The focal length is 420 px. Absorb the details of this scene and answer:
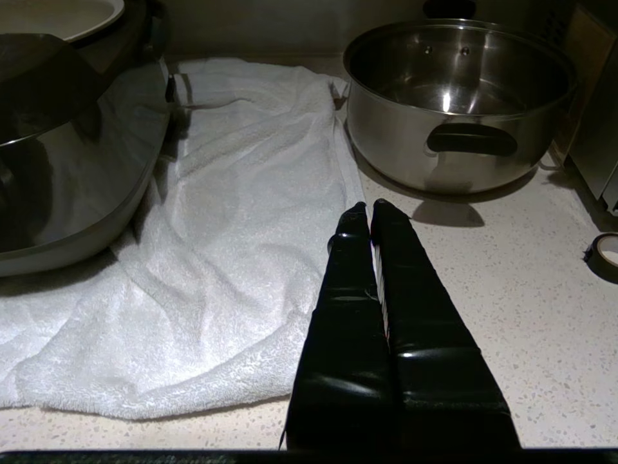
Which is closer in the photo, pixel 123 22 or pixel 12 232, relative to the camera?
pixel 12 232

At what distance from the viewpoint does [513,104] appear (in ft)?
1.632

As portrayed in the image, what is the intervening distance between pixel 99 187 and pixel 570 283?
40.8 cm

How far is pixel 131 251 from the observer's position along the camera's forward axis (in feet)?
1.321

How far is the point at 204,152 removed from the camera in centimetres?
51.5

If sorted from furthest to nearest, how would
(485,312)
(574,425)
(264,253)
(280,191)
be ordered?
(280,191), (264,253), (485,312), (574,425)

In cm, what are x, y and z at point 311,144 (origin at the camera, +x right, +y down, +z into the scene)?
(0.4, -11.0, 52.5)

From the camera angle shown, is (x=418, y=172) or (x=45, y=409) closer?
(x=45, y=409)

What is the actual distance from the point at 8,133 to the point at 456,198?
386 millimetres

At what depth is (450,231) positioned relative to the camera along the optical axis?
40.5 cm

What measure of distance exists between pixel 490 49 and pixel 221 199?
15.11 inches

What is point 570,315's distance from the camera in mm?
332

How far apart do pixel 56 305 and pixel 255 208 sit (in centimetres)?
19.6

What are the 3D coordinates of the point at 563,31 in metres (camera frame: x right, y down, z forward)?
(0.294, -0.231, 0.455)

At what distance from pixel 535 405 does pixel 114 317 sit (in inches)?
13.19

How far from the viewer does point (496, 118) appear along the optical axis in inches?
13.63

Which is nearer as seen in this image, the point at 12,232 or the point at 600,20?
the point at 12,232

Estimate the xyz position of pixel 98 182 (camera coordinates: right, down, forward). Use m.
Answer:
(-0.166, -0.039, 0.343)

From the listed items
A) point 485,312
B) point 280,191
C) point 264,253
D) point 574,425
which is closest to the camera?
point 574,425

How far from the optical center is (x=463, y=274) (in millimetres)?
367

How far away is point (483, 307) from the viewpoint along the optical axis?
342 mm

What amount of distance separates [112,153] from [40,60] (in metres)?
0.083

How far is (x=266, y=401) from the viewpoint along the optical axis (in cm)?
30.2
